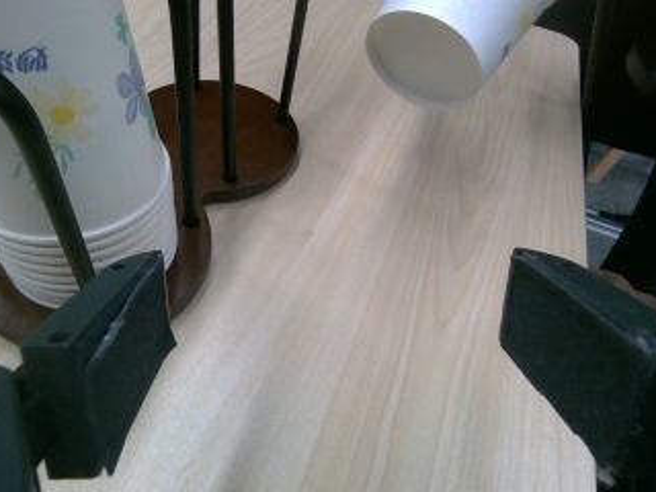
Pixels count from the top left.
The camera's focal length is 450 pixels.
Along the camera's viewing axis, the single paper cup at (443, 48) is 6.9 in out.
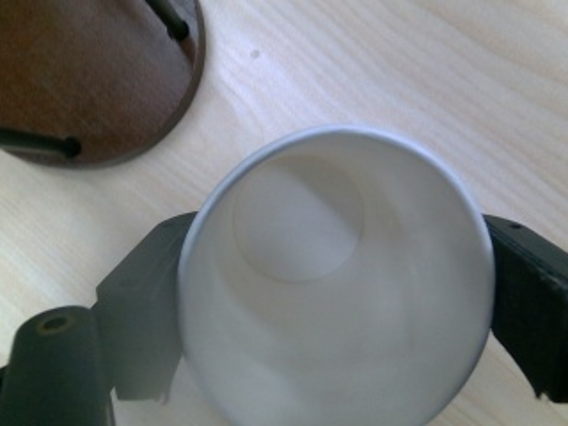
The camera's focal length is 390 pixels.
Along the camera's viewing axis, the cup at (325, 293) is 5.5 in out.
